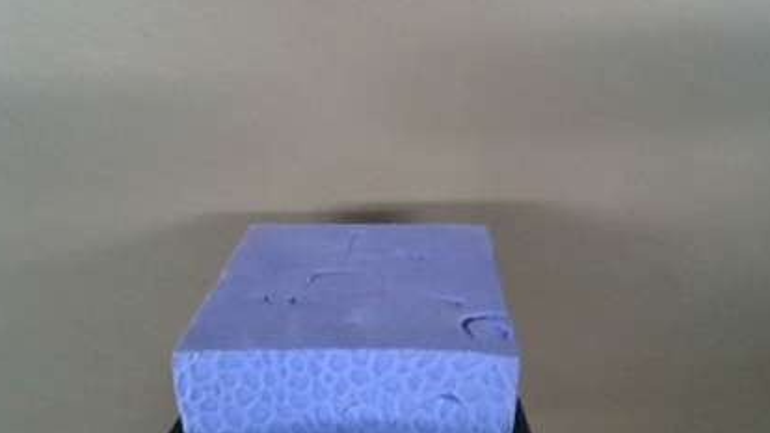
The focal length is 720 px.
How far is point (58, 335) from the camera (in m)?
0.224
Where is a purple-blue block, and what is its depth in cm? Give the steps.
Location: (348, 367)
Endpoints: (183, 420), (512, 420)
Size in pixels = 512 - 183 = 329 px
Real size ≈ 5.9 cm
Distance = focal length * real size / size in pixels = 720 * 5.9 / 329 = 12.9 cm
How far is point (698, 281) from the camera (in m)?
0.223
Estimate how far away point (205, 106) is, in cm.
20.9
